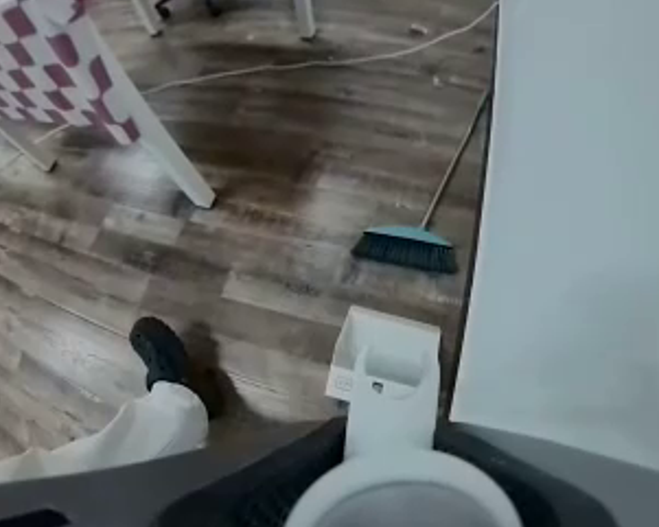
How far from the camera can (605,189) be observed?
0.886 ft

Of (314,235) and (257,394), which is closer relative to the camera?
(257,394)

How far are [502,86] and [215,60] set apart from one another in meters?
1.198

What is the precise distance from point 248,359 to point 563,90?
90.7cm

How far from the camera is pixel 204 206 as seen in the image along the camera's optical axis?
1.042m

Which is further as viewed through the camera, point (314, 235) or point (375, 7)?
point (375, 7)

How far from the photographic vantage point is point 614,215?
0.816ft

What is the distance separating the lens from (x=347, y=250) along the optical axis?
92.6 cm

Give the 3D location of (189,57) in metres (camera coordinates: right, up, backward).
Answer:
(-0.676, 0.939, -1.381)

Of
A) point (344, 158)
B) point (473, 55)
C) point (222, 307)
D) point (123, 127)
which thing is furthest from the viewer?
point (473, 55)

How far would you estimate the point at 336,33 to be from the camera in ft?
4.267

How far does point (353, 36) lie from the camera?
128.1cm

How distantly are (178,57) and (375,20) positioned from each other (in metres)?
0.930

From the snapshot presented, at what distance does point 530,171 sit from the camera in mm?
516

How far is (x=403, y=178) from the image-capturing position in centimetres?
98.4

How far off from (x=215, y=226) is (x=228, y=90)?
0.615 metres

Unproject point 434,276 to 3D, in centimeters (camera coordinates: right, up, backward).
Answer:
(28.1, -3.6, -86.0)

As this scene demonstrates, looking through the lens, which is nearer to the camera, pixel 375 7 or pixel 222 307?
pixel 222 307

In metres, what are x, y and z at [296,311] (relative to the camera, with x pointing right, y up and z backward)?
(-0.089, -0.128, -0.886)

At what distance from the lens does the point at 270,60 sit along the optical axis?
1283mm

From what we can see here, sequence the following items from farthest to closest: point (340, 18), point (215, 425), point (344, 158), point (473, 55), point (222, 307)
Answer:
point (340, 18), point (473, 55), point (344, 158), point (222, 307), point (215, 425)

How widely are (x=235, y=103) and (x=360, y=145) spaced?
0.539 metres

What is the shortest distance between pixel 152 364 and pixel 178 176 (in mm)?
494
